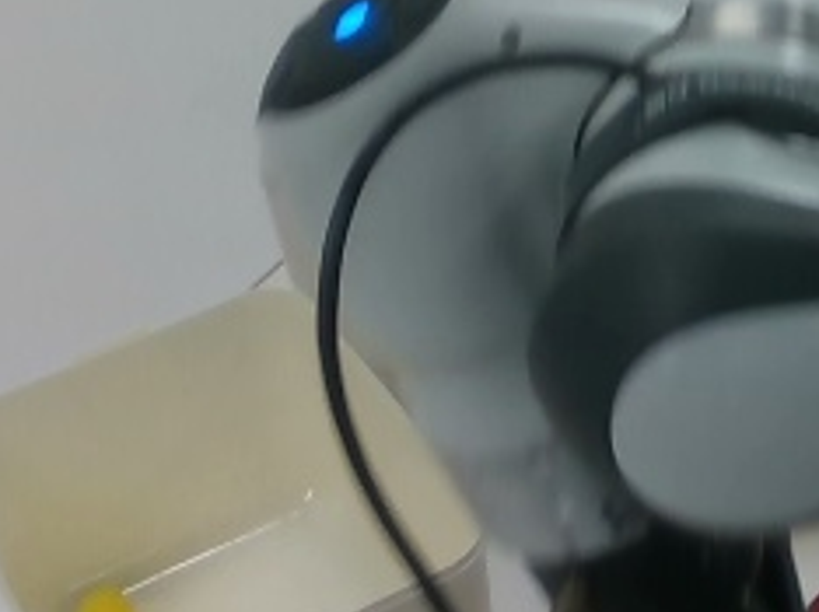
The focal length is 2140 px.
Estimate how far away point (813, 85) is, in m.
0.55
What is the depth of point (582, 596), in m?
0.67
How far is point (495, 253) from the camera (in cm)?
58.3
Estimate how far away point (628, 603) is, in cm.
66.2
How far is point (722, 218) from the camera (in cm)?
49.6
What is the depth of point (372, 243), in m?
0.58
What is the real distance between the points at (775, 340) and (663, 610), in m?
0.21
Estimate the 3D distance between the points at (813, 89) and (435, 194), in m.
0.11
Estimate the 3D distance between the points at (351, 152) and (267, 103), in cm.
3.2
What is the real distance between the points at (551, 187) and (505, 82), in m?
0.04
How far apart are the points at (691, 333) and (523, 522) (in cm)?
17.5
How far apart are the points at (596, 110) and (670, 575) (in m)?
0.17
